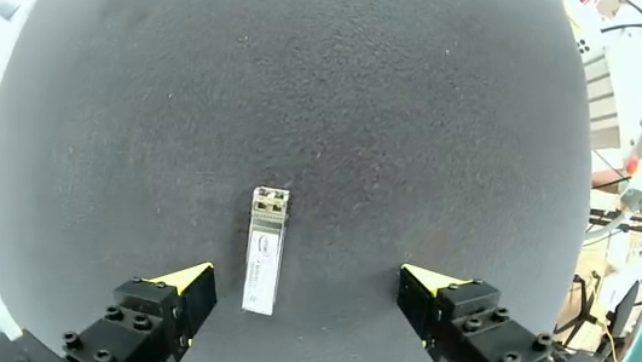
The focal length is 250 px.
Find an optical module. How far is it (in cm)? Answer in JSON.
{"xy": [260, 266], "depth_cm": 9.9}
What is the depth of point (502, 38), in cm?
10.3
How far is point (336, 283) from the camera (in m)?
0.10
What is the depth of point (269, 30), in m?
0.11
